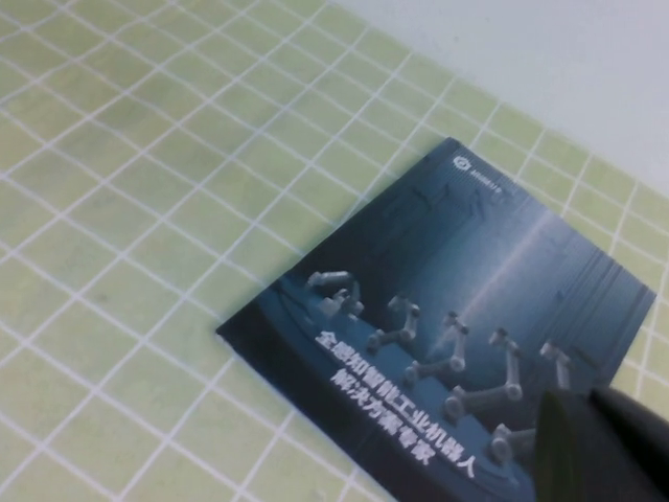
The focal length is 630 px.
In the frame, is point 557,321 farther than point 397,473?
Yes

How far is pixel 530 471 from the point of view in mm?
392

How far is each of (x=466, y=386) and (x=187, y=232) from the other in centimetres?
21.0

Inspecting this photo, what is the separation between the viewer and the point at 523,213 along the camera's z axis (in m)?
0.523

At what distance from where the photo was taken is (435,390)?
0.405 m

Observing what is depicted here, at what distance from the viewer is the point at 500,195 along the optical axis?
52.9 cm

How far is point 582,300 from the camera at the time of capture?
0.486 meters

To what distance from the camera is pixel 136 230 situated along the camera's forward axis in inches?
16.33

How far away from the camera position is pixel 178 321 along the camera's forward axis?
0.387m

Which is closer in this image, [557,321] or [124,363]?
[124,363]

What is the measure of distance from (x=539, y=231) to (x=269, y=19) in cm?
31.0

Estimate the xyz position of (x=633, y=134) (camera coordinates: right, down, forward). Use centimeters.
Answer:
(26.9, -11.7, 57.2)

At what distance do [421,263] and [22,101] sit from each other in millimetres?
307

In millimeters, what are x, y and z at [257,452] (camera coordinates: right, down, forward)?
(-42, 105, 356)

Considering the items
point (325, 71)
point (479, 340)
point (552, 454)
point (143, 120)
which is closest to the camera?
point (552, 454)

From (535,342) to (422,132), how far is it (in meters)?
0.209

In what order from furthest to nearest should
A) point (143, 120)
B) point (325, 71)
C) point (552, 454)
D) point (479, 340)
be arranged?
point (325, 71)
point (143, 120)
point (479, 340)
point (552, 454)

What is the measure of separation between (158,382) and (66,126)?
0.676 ft

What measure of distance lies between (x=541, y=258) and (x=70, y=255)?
342 millimetres

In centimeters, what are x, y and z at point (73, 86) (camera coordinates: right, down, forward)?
(-19.3, -13.3, 47.6)

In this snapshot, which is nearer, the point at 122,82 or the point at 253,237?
the point at 253,237

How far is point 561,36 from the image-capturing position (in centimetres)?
54.6

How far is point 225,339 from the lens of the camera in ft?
1.271
